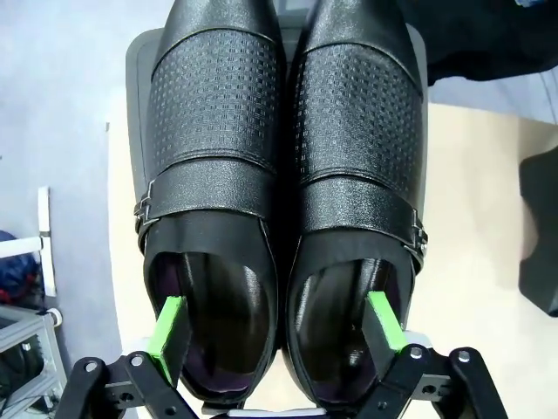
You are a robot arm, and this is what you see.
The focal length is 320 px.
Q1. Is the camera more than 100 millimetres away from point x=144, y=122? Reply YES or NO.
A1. YES

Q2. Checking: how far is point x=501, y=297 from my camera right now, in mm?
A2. Roughly 309 millimetres

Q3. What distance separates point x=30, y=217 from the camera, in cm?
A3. Roughly 120.5 centimetres

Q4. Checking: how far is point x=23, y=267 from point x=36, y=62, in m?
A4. Roughly 1.061 metres

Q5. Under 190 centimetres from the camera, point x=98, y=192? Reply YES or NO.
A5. YES

